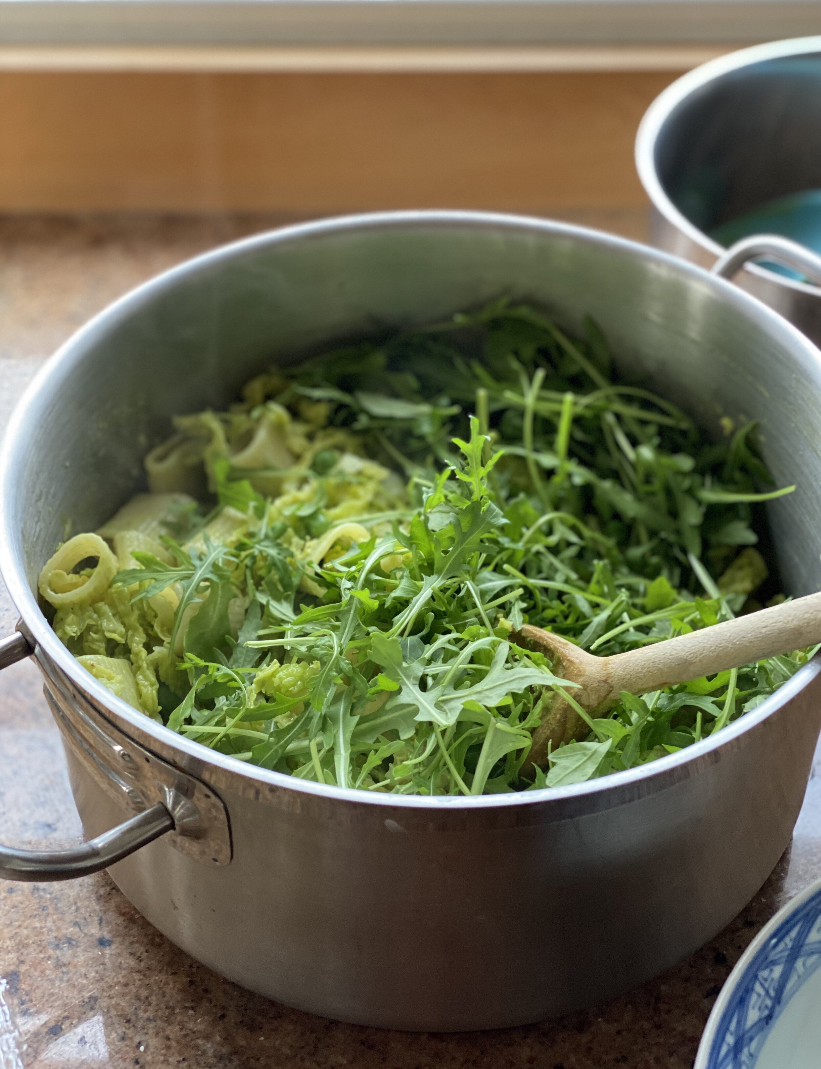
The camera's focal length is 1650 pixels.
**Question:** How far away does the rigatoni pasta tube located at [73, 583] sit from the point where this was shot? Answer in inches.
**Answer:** 19.5 inches

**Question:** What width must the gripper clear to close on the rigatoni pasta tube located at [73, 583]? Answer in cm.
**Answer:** 2.4 centimetres

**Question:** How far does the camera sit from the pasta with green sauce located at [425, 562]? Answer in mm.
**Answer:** 474 millimetres

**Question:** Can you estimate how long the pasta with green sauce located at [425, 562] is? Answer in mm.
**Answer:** 222 millimetres

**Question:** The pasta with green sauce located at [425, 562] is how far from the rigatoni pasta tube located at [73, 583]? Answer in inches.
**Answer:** 4.2 inches

